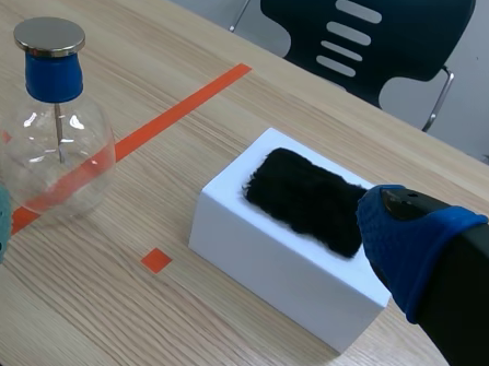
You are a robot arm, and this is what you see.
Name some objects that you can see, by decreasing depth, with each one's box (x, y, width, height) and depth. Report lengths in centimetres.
1. black fuzzy cloth: [244, 149, 122, 109], 33.2 cm
2. white box: [189, 129, 200, 223], 31.0 cm

